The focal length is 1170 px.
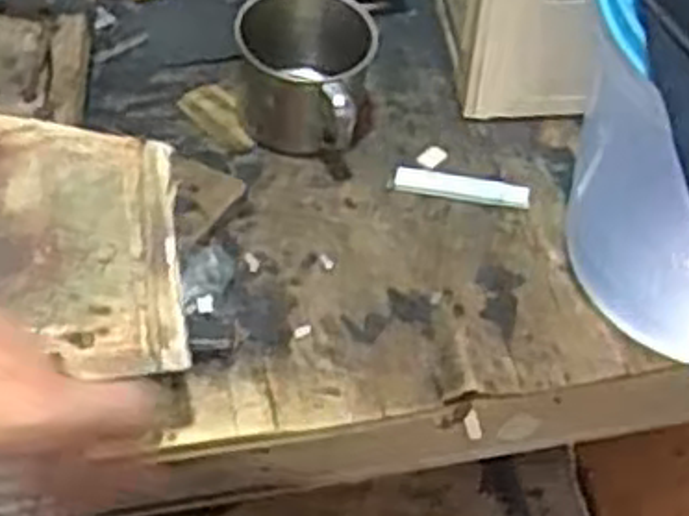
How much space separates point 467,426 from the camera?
649 millimetres

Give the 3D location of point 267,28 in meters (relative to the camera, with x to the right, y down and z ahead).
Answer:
(-0.049, -0.147, 0.752)

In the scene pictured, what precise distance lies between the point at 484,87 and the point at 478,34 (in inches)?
1.80

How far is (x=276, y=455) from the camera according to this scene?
0.634 meters

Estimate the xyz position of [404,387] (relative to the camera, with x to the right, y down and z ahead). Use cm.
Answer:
(3.3, 6.9, 63.4)

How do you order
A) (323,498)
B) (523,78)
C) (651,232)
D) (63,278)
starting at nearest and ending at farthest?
(63,278), (651,232), (523,78), (323,498)

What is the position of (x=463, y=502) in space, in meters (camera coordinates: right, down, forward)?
(0.149, 0.303, 1.469)

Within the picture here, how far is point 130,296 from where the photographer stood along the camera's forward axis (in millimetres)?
596

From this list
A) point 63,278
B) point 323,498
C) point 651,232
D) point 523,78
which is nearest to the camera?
point 63,278

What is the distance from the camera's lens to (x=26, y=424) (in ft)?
1.352

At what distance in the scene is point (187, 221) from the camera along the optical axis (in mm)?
677

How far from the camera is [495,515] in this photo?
146.0 cm

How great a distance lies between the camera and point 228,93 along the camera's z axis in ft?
2.460

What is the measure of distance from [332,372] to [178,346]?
0.093 m

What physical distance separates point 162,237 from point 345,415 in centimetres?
13.3

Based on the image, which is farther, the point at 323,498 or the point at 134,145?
the point at 323,498

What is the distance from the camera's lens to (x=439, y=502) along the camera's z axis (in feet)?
4.829

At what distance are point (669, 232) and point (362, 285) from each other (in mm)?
181

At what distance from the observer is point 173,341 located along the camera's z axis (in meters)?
0.585

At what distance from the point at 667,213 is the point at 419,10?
25.5 cm

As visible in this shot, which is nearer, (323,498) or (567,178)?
(567,178)

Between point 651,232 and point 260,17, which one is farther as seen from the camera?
point 260,17

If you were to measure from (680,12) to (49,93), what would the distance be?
381 mm
